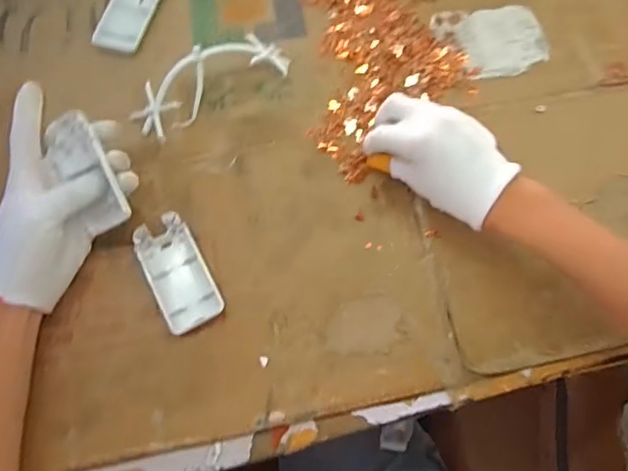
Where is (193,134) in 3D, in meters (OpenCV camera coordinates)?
(-0.110, -0.094, 0.500)

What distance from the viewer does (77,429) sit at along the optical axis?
432 millimetres

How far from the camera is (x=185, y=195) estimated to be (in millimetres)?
485

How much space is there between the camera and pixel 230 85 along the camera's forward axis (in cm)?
51.4

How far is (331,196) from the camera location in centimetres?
48.8

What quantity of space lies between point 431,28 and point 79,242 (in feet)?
1.266

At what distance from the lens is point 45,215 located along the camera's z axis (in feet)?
1.374

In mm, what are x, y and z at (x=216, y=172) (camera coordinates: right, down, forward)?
(-88, -59, 495)

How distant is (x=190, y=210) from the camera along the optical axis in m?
0.481

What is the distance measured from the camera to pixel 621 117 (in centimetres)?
51.4

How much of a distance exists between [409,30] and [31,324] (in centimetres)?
42.6

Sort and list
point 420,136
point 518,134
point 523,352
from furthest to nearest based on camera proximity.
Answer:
point 518,134 → point 523,352 → point 420,136

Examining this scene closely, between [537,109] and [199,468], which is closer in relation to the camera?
[199,468]

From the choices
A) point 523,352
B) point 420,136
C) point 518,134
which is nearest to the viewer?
point 420,136

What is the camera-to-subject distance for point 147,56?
523mm

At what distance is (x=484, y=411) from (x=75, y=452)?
0.565m

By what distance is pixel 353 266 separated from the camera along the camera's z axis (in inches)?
18.46

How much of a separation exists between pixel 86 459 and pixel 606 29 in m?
0.599

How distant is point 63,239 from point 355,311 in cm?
23.6

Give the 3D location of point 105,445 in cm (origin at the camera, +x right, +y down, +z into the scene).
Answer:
(-15.4, 15.2, 43.0)

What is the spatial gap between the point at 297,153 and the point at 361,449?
293mm

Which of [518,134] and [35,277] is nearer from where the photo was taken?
[35,277]
